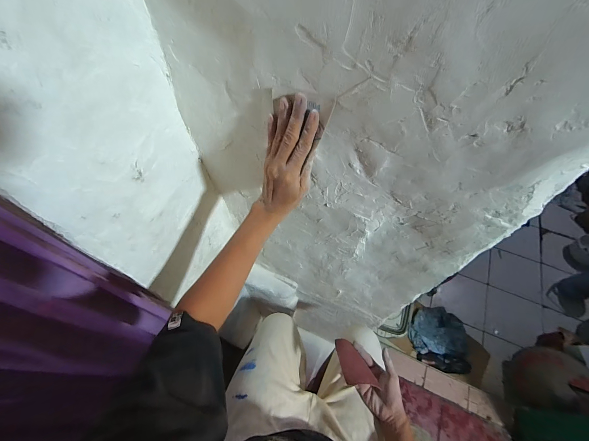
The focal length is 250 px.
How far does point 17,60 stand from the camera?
0.205m

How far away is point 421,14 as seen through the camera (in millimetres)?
175

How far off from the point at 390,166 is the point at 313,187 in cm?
12.7

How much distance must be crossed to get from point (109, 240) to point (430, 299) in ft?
5.677

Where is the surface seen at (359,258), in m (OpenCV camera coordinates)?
(0.132, 0.078, 0.513)

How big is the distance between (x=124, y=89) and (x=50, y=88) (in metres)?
0.076

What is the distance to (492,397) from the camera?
1.338 m

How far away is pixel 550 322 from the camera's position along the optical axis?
1.449 m

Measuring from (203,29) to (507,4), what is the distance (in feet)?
0.879

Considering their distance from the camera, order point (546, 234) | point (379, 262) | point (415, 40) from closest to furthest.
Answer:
point (415, 40), point (379, 262), point (546, 234)

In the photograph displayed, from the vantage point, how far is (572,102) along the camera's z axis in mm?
181

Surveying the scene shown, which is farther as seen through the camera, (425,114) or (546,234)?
(546,234)

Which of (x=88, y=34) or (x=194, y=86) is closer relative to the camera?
(x=88, y=34)

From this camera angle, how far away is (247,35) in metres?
0.249

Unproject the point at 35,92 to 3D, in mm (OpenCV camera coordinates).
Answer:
(-227, -112, 221)

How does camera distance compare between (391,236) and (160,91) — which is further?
(391,236)

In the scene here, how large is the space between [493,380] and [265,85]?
1.846 m

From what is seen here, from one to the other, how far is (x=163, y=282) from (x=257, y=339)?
1.053 feet

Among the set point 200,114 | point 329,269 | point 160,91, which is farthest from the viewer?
point 329,269

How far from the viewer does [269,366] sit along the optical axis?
59.5 centimetres

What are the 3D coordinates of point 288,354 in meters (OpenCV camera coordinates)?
(-0.015, 0.340, 0.639)

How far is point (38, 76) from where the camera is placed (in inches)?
8.67

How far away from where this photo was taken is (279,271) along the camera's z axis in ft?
2.597
